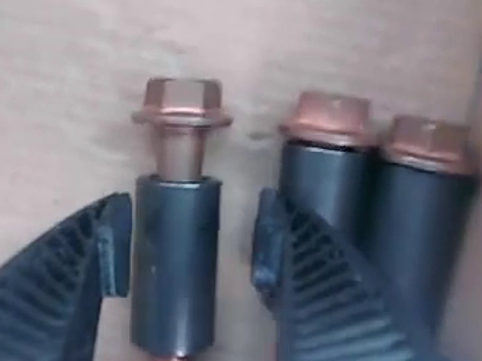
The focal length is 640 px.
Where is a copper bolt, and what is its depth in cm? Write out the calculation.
Location: (333, 120)
Opposite edges: (292, 113), (371, 125)
Apparent size = √((371 − 292)² + (125 − 113)²) = 80 px
Physical size ≈ 1.7 cm
Distance = focal length × physical size ÷ apparent size = 640 × 1.7 ÷ 80 = 13.6 cm
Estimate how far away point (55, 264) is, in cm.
9.7
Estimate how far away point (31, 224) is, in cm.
15.8
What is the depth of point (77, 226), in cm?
10.9
